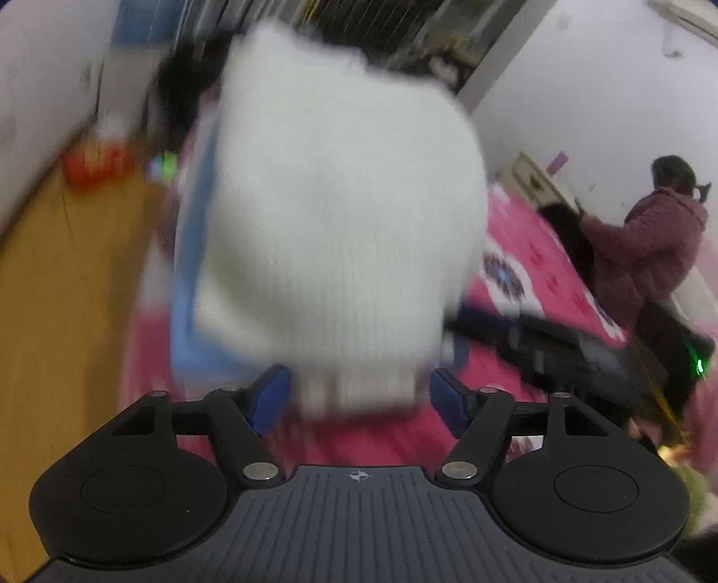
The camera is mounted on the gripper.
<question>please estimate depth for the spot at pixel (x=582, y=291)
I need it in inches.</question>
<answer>36 inches.</answer>
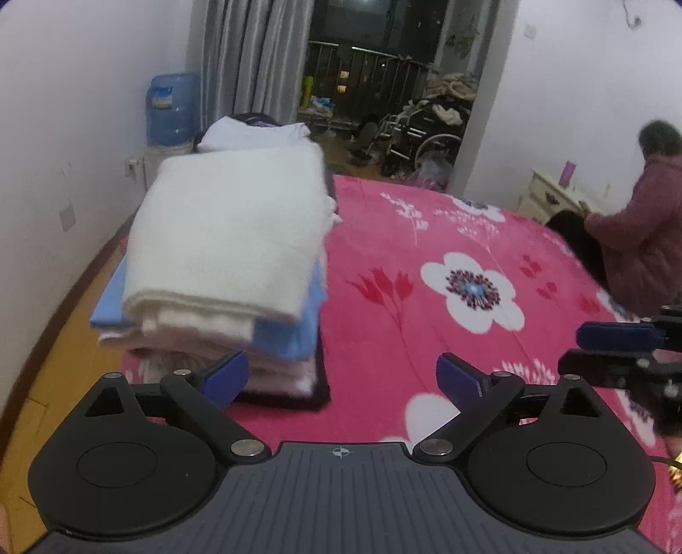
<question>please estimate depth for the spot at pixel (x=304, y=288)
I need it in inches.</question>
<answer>11 inches.</answer>
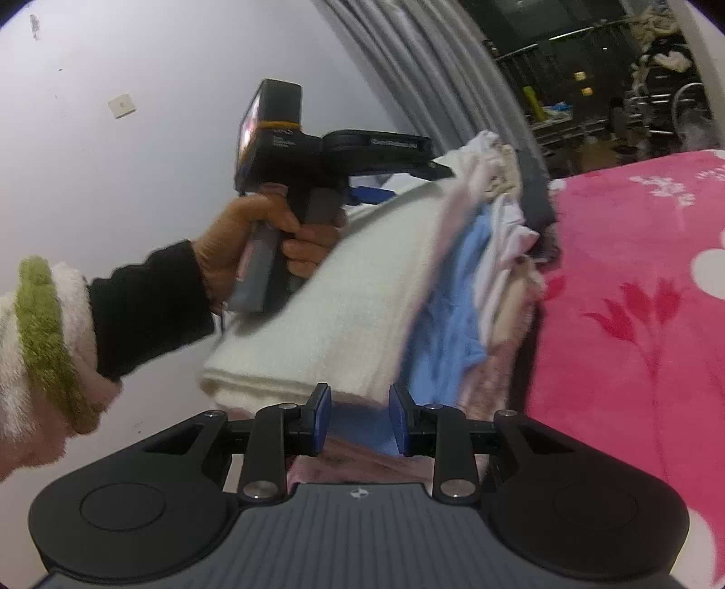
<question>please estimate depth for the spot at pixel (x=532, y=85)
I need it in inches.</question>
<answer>84 inches.</answer>
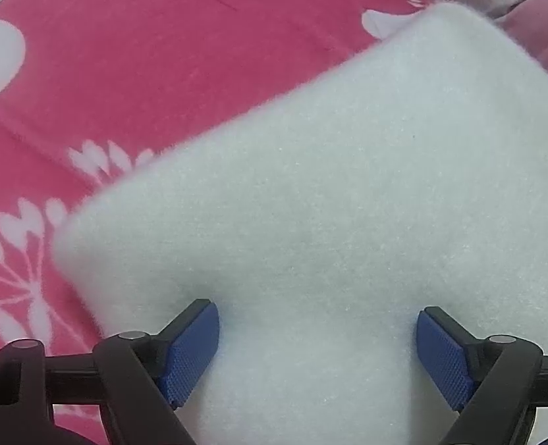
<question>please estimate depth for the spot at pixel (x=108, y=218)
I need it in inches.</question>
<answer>6 inches.</answer>
